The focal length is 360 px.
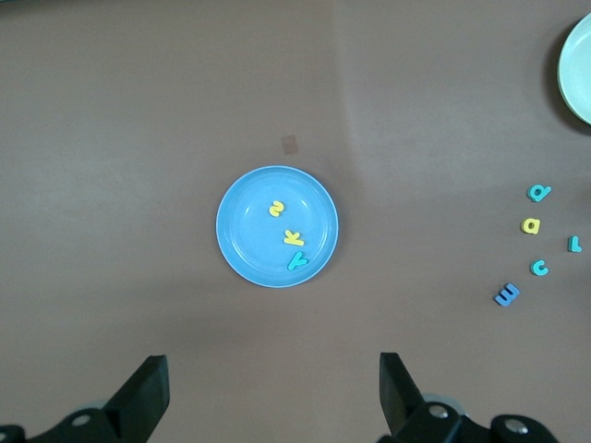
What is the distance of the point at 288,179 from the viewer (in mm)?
583

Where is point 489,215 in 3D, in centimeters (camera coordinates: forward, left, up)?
(58.7, -31.6, 1.7)

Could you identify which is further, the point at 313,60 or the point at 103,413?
the point at 313,60

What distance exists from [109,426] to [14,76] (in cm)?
72.4

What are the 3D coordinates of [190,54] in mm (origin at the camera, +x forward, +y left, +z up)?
(587, 178, 282)

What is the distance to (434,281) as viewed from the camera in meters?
0.597

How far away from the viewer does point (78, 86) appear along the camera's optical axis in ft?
1.957

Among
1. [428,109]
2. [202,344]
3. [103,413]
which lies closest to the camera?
[103,413]

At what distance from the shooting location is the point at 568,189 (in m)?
0.580

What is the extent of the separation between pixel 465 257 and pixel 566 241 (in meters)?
0.166

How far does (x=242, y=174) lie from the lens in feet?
1.959

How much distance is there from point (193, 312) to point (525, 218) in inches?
22.81

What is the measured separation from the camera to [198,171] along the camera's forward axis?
0.599 meters

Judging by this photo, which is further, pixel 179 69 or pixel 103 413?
pixel 179 69

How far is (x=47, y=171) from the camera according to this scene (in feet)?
1.993

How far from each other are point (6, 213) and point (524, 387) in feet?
3.078

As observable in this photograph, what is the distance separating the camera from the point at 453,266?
1.952 ft

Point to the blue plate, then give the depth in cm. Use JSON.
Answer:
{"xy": [242, 242], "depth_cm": 59.7}
